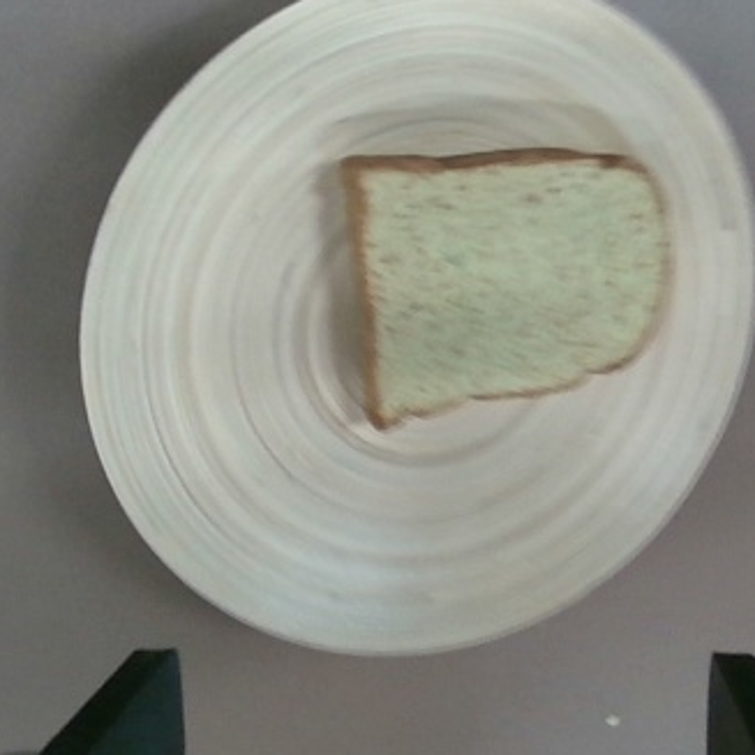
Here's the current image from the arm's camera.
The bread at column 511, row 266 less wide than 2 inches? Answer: no
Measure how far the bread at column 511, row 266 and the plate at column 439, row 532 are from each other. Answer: 5.4 inches
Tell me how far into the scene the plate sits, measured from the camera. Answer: 17.3 inches
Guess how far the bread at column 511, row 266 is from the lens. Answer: 15.5 inches
